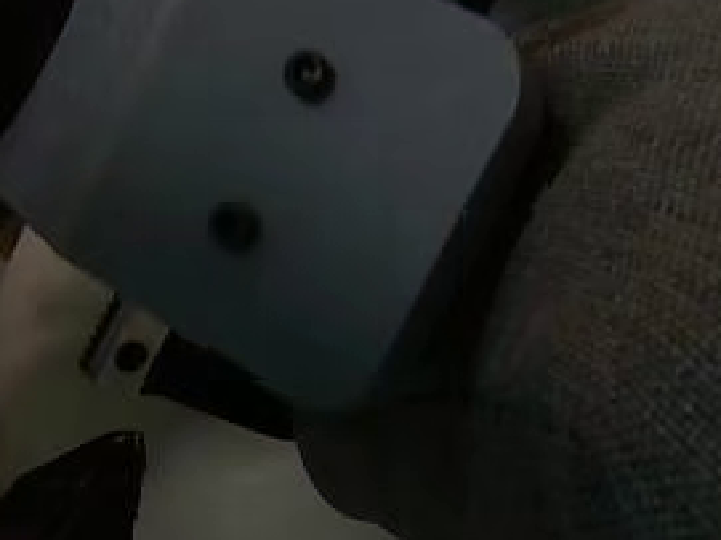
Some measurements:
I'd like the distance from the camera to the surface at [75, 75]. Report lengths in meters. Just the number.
0.129
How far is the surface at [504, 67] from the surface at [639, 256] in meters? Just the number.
0.030
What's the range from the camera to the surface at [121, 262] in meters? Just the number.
0.121
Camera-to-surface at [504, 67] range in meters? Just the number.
0.108
